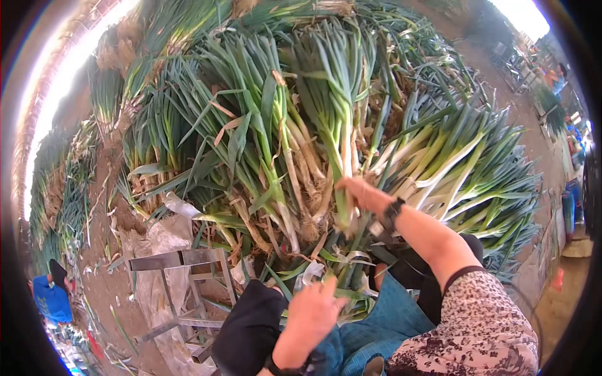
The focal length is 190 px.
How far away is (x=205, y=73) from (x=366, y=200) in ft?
2.721

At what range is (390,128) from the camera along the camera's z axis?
0.812m

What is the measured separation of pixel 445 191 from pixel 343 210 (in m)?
0.439

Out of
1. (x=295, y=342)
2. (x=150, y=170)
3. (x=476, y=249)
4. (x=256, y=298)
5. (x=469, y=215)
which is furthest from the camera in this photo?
(x=150, y=170)

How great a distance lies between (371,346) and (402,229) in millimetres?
278

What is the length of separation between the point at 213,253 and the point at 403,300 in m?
0.563

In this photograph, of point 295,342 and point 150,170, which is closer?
point 295,342

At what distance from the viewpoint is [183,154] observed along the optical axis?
0.777 meters

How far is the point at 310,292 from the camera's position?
0.969 ft

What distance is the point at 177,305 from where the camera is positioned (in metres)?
0.608

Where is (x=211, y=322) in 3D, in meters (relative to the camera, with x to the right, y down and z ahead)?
(-0.314, 0.436, 0.481)

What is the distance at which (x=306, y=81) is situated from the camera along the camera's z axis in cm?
69.8

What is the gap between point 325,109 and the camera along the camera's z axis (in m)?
0.648

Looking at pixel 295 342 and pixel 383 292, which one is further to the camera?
pixel 383 292

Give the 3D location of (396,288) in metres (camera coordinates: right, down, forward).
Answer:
(0.254, 0.266, 0.447)

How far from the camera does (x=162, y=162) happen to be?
2.218ft

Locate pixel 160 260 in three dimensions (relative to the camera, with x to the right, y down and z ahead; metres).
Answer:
(-0.562, 0.263, 0.559)

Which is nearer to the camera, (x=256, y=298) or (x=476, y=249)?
(x=476, y=249)

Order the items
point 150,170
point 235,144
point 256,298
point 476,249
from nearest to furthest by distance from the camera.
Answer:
point 476,249 → point 256,298 → point 235,144 → point 150,170

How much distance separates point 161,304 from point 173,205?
1.865ft

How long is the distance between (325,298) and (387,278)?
13.58 inches

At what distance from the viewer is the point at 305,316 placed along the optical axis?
25.4 centimetres

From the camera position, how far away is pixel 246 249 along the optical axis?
27.40 inches
